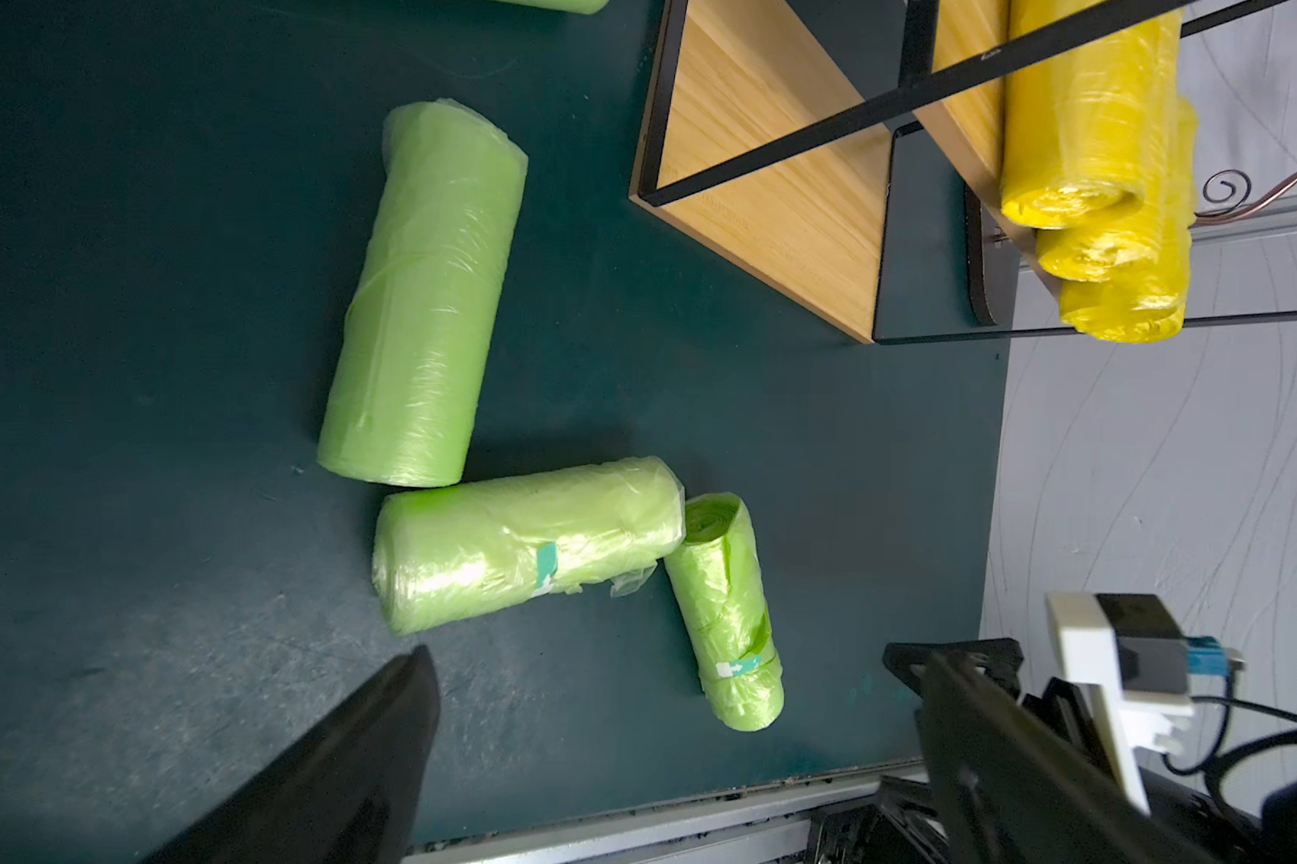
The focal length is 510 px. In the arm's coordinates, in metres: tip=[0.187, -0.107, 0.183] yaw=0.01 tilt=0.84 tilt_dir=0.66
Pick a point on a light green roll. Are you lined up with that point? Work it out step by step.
Light green roll: at (477, 547)
Going straight down, the gripper lands at: (444, 538)
Error right in the picture ≈ 0.012 m
Error up in the picture ≈ -0.004 m
Picture right, in the arm's axes = (cos(yaw), sin(yaw)) = (cos(0.01), sin(0.01)) = (1.000, 0.010)
Picture up, in the arm's axes = (-sin(yaw), cos(yaw)) = (-0.010, 1.000)
Move = error right × picture right + error up × picture up = 0.012 × (1.000, 0.010) + (-0.004) × (-0.010, 1.000) = (0.012, -0.004) m
New position = tip + move = (0.187, -0.107) + (0.012, -0.004) = (0.199, -0.111) m
Distance to move = √(0.012² + (-0.004)²) = 0.013 m
Lined up (within 0.02 m)? 0.013 < 0.02, so yes
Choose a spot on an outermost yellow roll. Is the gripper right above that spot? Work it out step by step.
Outermost yellow roll: at (1078, 101)
Going straight down, the gripper lands at: (444, 538)
Error right in the picture ≈ 0.178 m
Error up in the picture ≈ 0.155 m
Picture right, in the arm's axes = (cos(yaw), sin(yaw)) = (cos(0.01), sin(0.01)) = (1.000, 0.010)
Picture up, in the arm's axes = (-sin(yaw), cos(yaw)) = (-0.010, 1.000)
Move = error right × picture right + error up × picture up = 0.178 × (1.000, 0.010) + 0.155 × (-0.010, 1.000) = (0.176, 0.157) m
New position = tip + move = (0.187, -0.107) + (0.176, 0.157) = (0.363, 0.050) m
Distance to move = √(0.176² + 0.157²) = 0.236 m
Lined up (within 0.02 m)? 0.236 ≥ 0.02, so no
